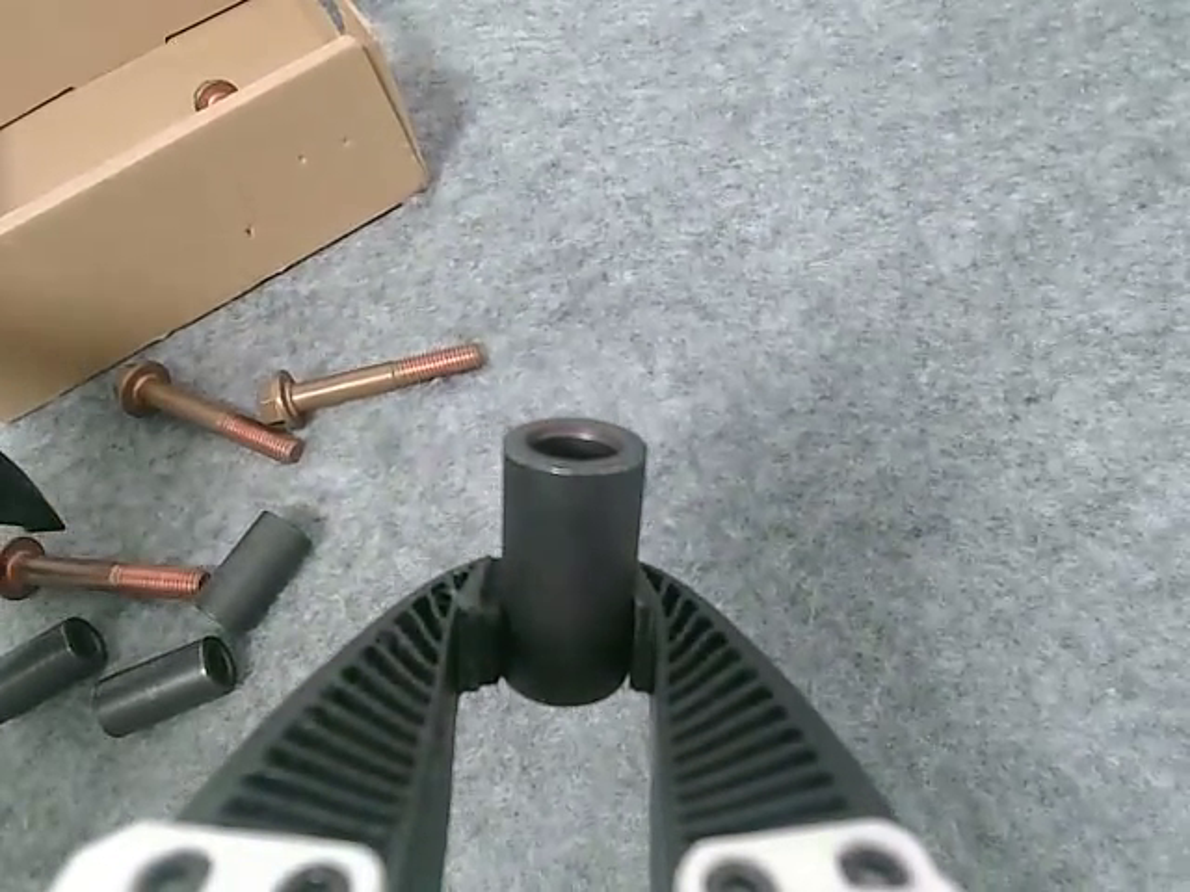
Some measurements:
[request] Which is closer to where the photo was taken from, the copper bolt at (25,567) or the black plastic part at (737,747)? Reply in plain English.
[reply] That's the black plastic part.
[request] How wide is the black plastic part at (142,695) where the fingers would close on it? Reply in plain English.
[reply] Probably around 0.7 inches.
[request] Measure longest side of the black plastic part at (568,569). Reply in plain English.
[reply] About 1.7 inches.
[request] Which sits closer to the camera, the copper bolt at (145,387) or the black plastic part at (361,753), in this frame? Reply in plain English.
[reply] It's the black plastic part.
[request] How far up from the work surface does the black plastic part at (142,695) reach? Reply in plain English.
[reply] I'd say 0.6 inches.
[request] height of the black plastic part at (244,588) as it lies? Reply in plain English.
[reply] Its top is 0.6 inches up.
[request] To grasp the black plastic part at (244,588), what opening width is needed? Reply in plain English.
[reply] Best guess: 0.7 inches.
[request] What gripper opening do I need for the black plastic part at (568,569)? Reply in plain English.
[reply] Something like 0.8 inches.
